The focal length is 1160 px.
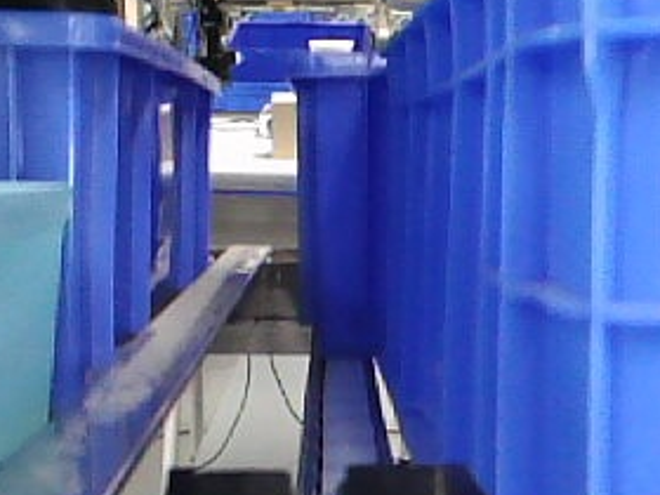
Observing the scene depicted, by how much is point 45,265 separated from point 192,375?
0.434ft

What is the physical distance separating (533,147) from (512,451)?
2.64 inches

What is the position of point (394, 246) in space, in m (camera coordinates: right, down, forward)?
(0.032, -0.001, 0.568)

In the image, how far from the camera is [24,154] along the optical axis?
48.7cm

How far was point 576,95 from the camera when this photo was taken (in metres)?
0.221

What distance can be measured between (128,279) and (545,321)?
1.106 feet

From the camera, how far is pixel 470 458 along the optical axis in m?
0.335

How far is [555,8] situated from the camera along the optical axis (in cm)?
22.8

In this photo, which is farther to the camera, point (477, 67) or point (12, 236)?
point (12, 236)

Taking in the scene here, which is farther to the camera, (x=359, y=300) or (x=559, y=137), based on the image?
(x=359, y=300)

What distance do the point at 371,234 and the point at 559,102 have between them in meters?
0.430

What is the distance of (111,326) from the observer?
0.511 meters

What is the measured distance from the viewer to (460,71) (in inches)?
13.27

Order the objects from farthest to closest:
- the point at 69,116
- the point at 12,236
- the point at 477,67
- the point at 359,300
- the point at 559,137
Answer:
the point at 359,300 → the point at 69,116 → the point at 12,236 → the point at 477,67 → the point at 559,137

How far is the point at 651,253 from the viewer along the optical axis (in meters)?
0.218

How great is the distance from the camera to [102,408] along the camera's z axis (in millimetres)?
465

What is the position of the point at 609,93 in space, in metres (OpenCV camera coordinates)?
(0.051, -0.028, 0.214)

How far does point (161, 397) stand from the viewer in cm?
50.3

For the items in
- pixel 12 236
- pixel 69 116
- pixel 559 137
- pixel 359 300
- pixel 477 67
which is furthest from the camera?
pixel 359 300

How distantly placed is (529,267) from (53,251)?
0.260 metres

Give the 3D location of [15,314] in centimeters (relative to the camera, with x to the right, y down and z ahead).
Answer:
(-11.2, 2.4, 41.4)

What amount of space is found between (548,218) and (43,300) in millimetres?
260

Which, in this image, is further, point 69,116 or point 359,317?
point 359,317
